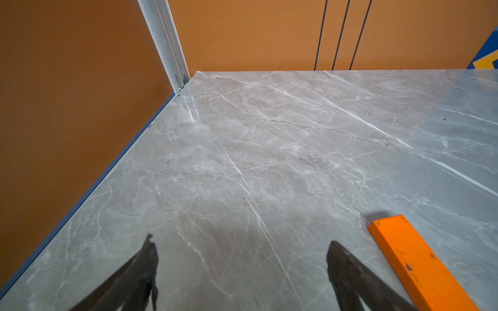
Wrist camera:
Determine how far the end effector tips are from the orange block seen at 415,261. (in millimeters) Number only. 137
